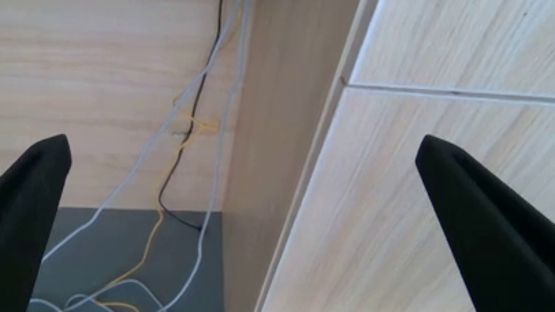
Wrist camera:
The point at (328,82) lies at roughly 44cm from the camera.
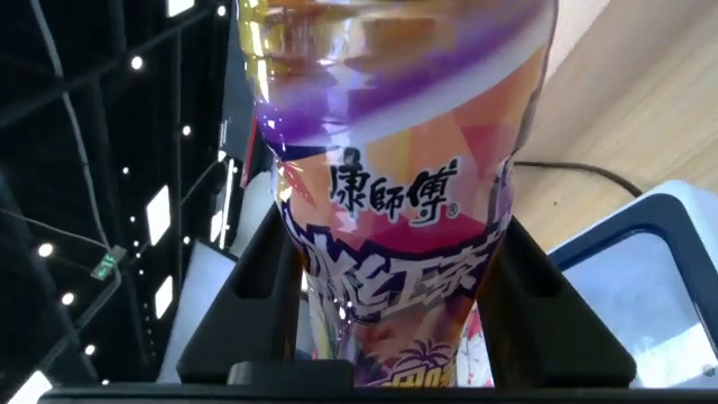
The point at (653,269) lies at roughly 22cm from the camera.
